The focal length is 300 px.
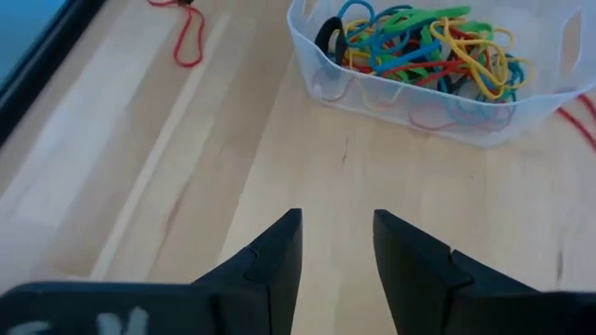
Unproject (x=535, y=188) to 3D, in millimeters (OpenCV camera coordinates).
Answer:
(181, 14, 230)

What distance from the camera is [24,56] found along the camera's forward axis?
30.5 centimetres

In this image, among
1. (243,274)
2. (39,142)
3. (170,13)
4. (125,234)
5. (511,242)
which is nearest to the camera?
(243,274)

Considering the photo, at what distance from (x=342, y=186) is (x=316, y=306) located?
9.1cm

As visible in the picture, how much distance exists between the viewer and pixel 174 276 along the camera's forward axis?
8.78 inches

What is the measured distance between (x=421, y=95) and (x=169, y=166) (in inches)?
8.28

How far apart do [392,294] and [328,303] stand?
0.444 feet

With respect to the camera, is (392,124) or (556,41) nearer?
(392,124)

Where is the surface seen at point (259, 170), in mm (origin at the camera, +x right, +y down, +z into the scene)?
(-34, 0, 252)

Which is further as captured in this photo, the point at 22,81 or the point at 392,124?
the point at 22,81

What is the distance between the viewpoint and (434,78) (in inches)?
9.61

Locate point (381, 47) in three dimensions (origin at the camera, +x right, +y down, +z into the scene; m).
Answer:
(0.070, -0.107, 0.262)

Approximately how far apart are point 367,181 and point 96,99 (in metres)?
0.27

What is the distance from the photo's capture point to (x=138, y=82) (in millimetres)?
299

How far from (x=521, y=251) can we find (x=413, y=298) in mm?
193

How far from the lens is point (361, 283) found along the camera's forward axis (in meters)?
0.21

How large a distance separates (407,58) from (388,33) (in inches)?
1.49

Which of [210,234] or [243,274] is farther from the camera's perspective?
[210,234]

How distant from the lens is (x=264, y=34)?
0.31 m

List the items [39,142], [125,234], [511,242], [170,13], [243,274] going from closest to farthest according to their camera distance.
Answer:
1. [243,274]
2. [511,242]
3. [125,234]
4. [39,142]
5. [170,13]

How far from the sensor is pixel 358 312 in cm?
20.5

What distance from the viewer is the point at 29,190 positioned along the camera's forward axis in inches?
10.21

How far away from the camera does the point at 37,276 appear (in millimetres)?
230
